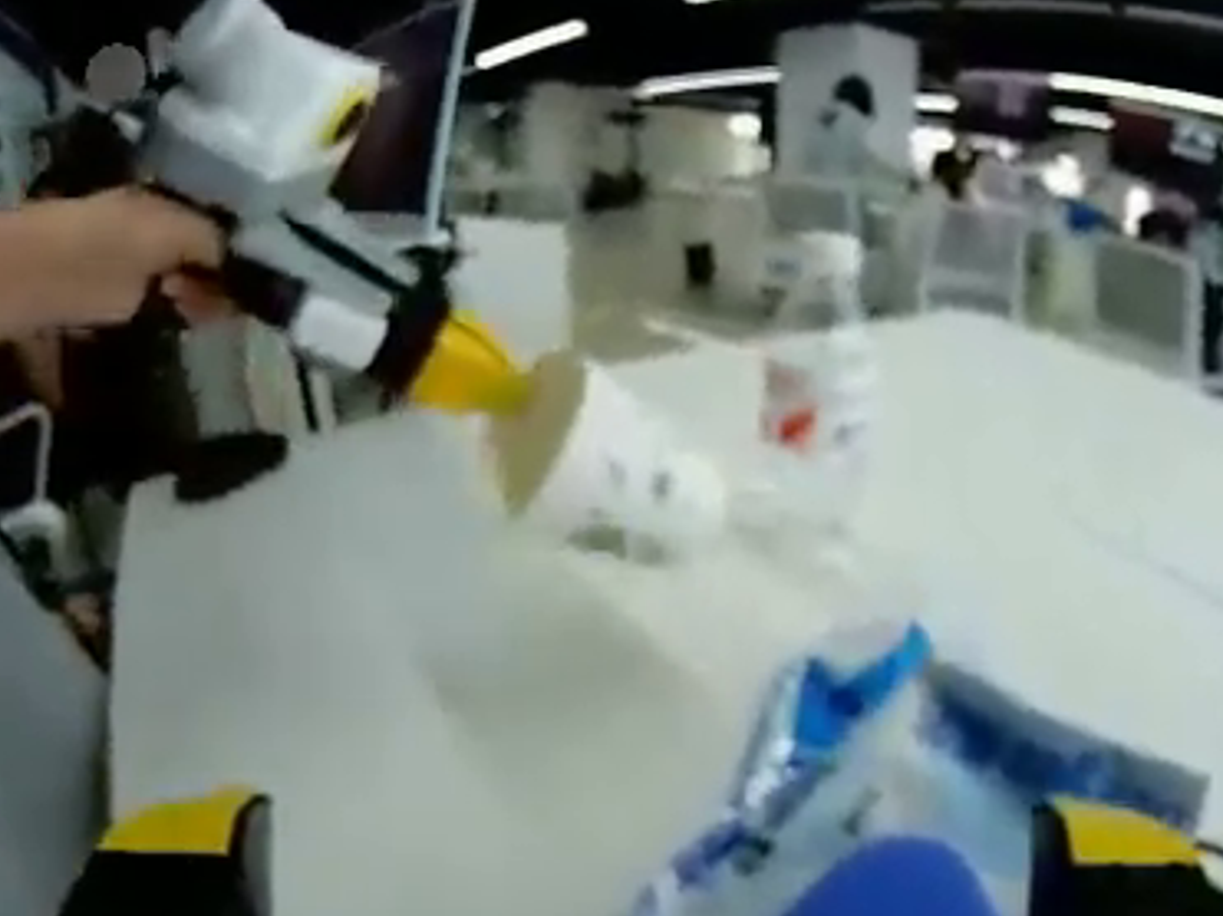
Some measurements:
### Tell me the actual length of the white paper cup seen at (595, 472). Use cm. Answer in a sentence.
The true length of the white paper cup seen at (595, 472), not its pixel size, is 8.5 cm.

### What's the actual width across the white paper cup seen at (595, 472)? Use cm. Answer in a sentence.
The physical width of the white paper cup seen at (595, 472) comes out to 5.6 cm.

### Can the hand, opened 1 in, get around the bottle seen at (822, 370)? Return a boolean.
False

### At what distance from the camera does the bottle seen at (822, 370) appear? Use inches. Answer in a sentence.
Measured from the camera, the bottle seen at (822, 370) is 13.6 in away.

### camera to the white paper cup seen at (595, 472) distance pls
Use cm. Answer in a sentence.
The distance from the camera to the white paper cup seen at (595, 472) is 24.2 cm.

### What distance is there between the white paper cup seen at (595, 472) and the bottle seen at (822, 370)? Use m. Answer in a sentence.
The estimated distance from the bottle seen at (822, 370) to the white paper cup seen at (595, 472) is 0.160 m.

